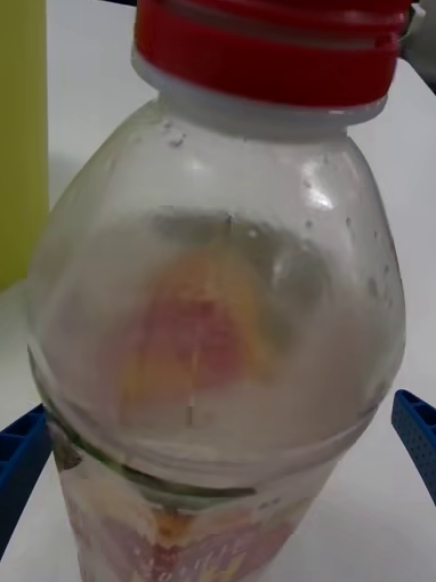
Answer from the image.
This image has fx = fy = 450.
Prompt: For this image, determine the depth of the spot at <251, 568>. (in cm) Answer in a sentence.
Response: Relative to the camera, the spot at <251, 568> sits at a depth of 12.0cm.

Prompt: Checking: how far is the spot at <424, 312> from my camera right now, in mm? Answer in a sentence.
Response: From the viewpoint of this photo, the spot at <424, 312> is 302mm away.

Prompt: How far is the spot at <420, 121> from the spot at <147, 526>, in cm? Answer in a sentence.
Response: Taking depth into account, the spot at <420, 121> and the spot at <147, 526> are 60.1cm apart.

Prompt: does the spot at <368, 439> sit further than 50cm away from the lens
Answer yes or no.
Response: No.

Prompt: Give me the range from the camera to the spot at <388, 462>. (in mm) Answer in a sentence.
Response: The distance between the lens and the spot at <388, 462> is 220mm.

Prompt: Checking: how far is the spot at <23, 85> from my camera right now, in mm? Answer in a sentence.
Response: In this image, the depth of the spot at <23, 85> is roughly 215mm.

